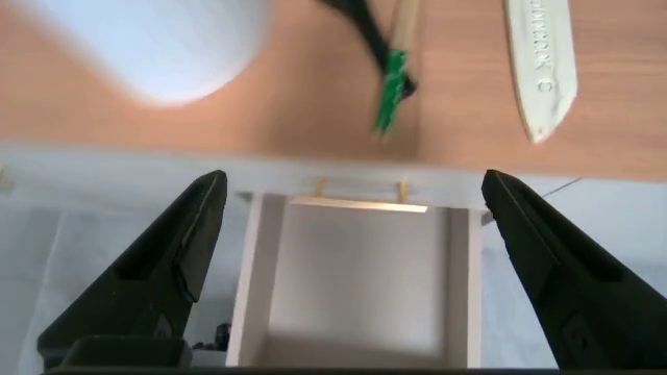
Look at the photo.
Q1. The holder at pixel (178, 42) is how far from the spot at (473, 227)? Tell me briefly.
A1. 47 cm or so.

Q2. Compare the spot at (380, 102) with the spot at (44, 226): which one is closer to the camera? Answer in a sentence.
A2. The spot at (380, 102) is closest.

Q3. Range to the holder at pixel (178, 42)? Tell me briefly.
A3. Roughly 24 cm.

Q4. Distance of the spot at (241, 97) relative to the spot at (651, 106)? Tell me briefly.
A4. Somewhere around 32 cm.

